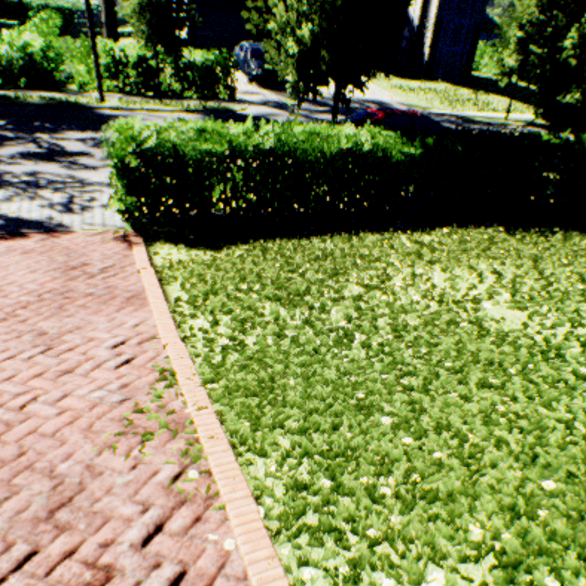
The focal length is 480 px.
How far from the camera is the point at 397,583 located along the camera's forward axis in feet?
7.86

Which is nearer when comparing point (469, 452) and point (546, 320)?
point (469, 452)

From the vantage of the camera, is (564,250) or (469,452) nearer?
(469,452)

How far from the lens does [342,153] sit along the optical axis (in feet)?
31.1

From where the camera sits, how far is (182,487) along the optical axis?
10.3ft

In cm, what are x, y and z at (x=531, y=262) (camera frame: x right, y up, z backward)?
(411, 48, -805)

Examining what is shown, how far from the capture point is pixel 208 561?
261 centimetres

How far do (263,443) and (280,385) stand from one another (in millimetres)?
791

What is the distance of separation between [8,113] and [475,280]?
17.1 metres

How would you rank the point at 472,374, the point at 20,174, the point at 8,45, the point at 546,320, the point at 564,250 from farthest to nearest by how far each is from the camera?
the point at 8,45
the point at 20,174
the point at 564,250
the point at 546,320
the point at 472,374

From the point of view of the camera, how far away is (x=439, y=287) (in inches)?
268

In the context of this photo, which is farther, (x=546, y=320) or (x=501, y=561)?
(x=546, y=320)

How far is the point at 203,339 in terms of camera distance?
521cm

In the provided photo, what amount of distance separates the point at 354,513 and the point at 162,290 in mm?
4694

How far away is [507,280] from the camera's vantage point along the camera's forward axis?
23.6ft

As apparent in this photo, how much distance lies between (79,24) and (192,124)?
2939 inches

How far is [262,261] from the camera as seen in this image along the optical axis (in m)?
7.74

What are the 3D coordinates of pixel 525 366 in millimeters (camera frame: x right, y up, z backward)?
(2389, -764, -4662)

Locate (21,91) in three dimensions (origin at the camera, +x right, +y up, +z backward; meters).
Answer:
(-10.74, 7.83, -21.07)

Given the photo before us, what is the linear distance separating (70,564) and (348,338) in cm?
336

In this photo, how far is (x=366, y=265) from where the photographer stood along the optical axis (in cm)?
755

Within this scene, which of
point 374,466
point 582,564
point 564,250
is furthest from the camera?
point 564,250

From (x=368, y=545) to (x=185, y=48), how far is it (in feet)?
70.5
